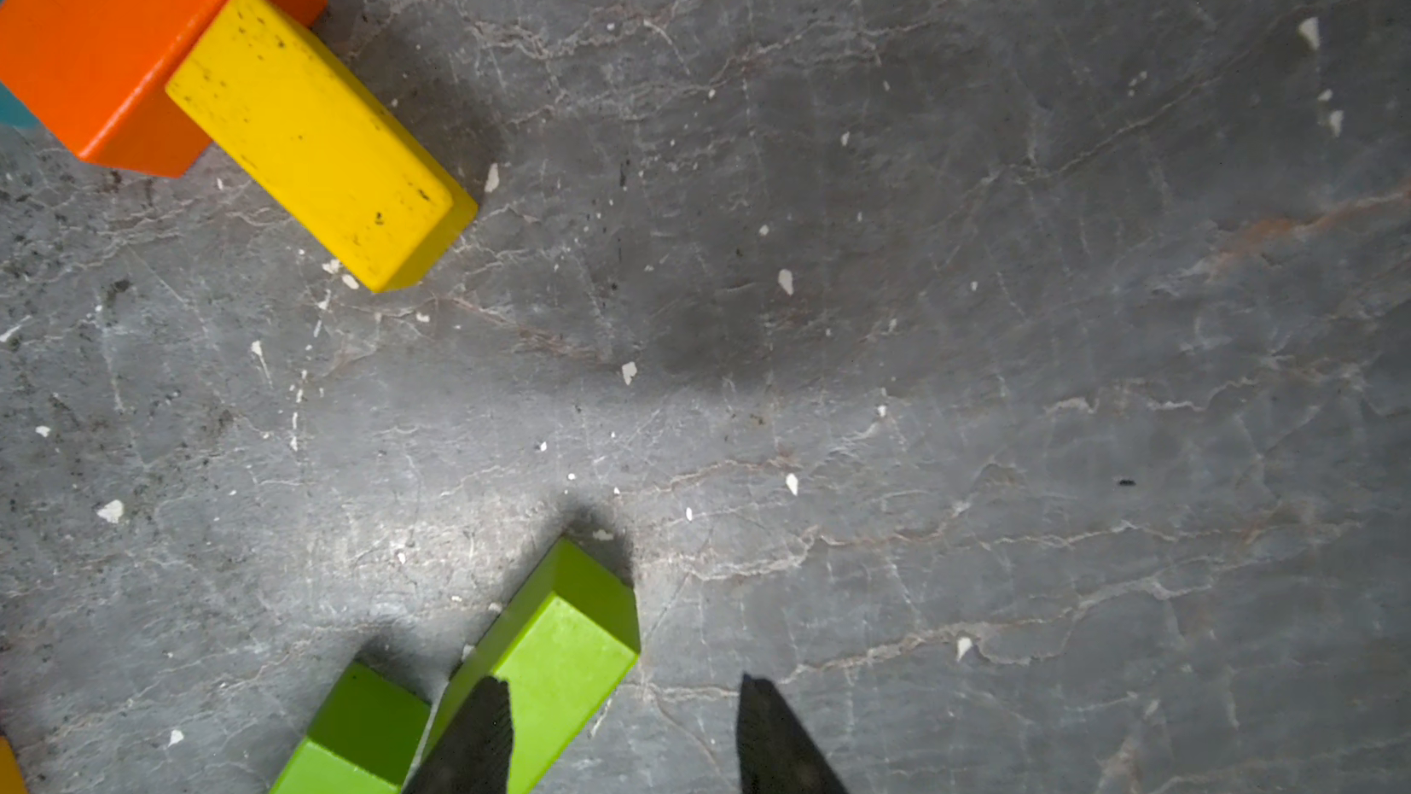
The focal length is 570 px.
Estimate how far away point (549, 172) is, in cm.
15.5
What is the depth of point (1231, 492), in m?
0.18
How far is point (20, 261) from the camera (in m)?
0.15
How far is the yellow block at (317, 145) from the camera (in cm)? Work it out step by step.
True size ≈ 3.0 cm
Edge pixels: (270, 194), (369, 92)
Size in pixels = √((369 - 270)² + (194 - 92)²) = 142 px
Distance from the camera = focal length × true size / size in pixels = 570 × 3.0 / 142 = 12.0 cm
